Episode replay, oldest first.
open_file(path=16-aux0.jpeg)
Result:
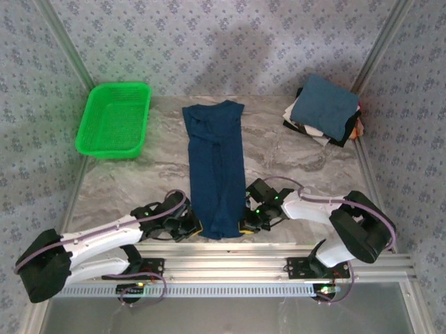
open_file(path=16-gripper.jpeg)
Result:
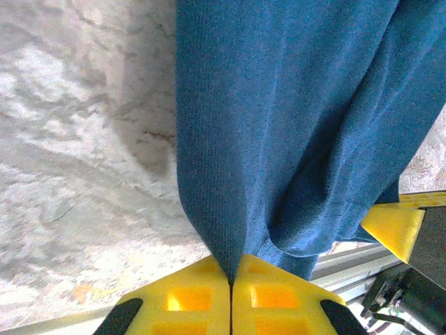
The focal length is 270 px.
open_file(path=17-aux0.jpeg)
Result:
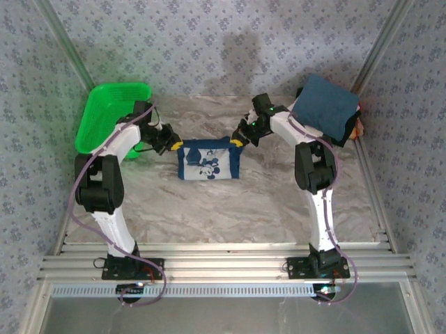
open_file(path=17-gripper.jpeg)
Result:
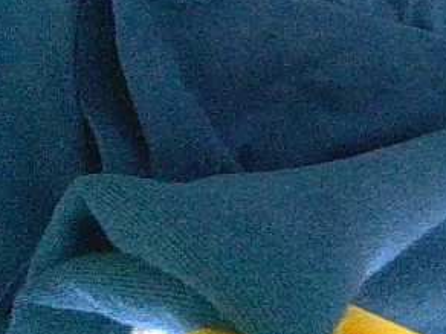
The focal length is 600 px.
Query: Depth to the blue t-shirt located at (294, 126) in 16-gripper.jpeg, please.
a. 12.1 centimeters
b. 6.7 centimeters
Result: a
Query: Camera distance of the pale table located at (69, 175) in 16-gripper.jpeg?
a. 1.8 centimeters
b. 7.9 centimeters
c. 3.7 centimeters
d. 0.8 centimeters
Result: b
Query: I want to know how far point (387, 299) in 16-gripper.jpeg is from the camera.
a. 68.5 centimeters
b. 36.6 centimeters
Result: b
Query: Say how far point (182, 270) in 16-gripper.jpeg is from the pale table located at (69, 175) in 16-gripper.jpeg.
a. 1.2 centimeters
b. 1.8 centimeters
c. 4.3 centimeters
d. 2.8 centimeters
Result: c
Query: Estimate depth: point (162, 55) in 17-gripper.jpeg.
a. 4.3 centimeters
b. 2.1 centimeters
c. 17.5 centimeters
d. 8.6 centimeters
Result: c
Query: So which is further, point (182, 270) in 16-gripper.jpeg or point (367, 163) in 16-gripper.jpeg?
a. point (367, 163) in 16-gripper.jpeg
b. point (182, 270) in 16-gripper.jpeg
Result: a
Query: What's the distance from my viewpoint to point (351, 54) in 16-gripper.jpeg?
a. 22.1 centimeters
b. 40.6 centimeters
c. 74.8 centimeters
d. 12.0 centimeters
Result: d
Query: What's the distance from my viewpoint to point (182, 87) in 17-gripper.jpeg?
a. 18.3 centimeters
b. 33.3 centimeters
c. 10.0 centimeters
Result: a
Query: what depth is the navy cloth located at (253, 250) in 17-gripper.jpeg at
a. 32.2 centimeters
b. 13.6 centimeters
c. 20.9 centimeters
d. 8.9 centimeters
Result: d
